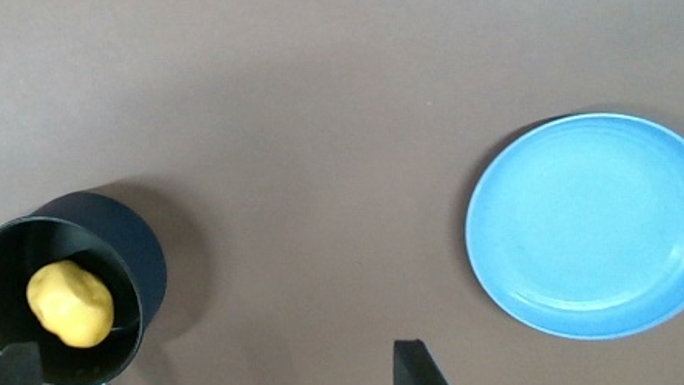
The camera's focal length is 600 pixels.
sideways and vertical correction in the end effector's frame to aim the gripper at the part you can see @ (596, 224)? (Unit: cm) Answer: 30.0 right and 5.7 down
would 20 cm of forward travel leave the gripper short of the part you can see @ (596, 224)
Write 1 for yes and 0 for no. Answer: 1
